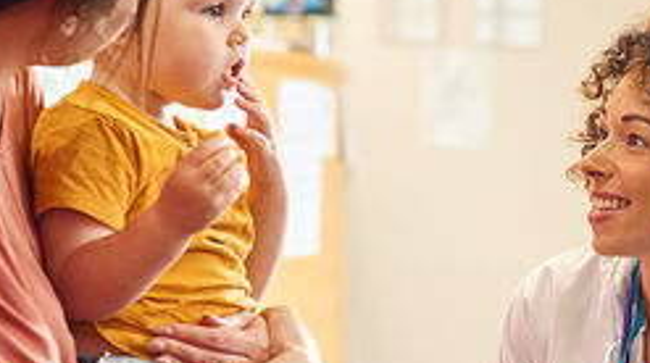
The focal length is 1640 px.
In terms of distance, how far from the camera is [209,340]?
158 centimetres

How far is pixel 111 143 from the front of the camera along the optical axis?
159 cm

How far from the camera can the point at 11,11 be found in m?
1.31

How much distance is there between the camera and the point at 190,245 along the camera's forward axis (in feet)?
5.59

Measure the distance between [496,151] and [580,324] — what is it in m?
3.90

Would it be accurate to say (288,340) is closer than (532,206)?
Yes

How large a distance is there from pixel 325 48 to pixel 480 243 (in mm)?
896

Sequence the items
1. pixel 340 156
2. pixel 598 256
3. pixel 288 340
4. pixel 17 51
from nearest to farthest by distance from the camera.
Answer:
1. pixel 17 51
2. pixel 288 340
3. pixel 598 256
4. pixel 340 156

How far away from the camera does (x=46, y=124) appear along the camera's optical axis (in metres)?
1.59

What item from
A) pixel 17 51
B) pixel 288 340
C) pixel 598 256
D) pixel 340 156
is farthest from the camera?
pixel 340 156

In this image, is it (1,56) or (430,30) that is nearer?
(1,56)

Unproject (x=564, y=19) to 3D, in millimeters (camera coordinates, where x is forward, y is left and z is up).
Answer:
(5776, -848, 575)

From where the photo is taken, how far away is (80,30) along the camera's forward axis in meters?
1.32

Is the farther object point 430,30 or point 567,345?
point 430,30

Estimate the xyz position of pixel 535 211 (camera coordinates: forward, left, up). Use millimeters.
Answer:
(5769, -744, -107)

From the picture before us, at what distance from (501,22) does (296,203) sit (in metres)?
1.64

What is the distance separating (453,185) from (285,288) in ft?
5.01

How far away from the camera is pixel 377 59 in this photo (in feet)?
18.6

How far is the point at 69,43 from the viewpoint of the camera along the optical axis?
1.34 meters

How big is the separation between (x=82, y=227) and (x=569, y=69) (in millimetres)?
4437

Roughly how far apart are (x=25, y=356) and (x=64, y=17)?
0.27 m

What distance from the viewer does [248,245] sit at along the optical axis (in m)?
1.79

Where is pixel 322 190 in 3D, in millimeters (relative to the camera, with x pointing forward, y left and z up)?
(4756, 7, -27)
